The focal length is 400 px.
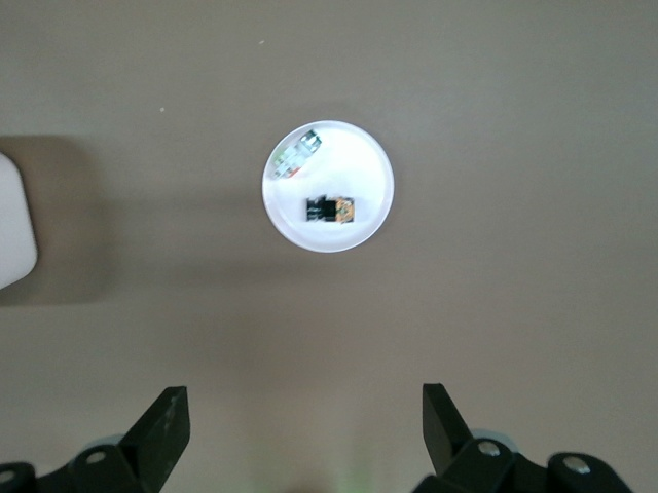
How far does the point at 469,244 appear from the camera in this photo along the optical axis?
59.6 centimetres

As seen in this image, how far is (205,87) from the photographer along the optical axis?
0.550 m

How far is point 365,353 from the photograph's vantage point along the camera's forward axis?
640 mm

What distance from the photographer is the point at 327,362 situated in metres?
0.645

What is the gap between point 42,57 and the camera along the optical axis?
0.544 metres

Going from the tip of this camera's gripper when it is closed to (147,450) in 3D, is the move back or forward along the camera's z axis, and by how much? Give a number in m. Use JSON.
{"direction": "back", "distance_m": 0.047}

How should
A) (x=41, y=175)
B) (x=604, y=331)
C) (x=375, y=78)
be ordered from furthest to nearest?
(x=604, y=331), (x=41, y=175), (x=375, y=78)

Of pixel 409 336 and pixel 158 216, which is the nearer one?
pixel 158 216

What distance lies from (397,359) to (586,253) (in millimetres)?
332

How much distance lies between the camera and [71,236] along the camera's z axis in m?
0.602

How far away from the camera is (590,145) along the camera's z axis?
0.560 meters

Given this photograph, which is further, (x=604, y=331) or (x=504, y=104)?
(x=604, y=331)

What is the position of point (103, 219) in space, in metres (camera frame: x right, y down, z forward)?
(-0.344, -0.044, 0.595)

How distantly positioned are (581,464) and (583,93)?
1.959 ft

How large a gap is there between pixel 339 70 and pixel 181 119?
0.233 meters

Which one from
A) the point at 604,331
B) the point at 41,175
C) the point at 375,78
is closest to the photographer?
the point at 375,78

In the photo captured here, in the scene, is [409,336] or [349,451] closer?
[409,336]

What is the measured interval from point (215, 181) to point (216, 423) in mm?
410

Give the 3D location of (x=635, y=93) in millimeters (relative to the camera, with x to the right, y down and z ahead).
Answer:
(419, -213, 543)

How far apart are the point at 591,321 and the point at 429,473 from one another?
0.375m

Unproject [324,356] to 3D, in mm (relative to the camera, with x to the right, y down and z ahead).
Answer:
(-11, 176, 643)

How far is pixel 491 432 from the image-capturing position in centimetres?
67.2

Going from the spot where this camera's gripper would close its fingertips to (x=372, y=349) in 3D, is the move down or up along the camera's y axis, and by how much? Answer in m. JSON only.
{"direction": "down", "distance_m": 0.103}

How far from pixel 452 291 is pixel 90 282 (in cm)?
56.5

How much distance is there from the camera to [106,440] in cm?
68.0

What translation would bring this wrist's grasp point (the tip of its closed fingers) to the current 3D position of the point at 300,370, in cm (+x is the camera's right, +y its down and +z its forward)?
(-3.9, 14.0, 48.5)

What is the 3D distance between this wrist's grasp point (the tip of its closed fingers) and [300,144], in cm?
42.3
